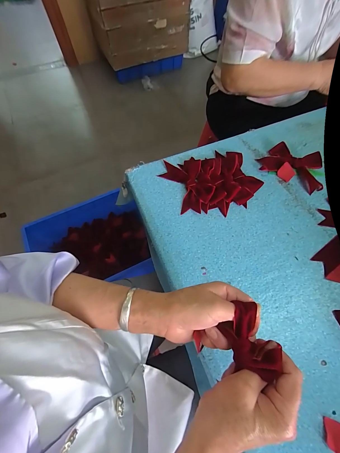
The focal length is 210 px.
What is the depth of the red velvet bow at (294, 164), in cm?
47.4
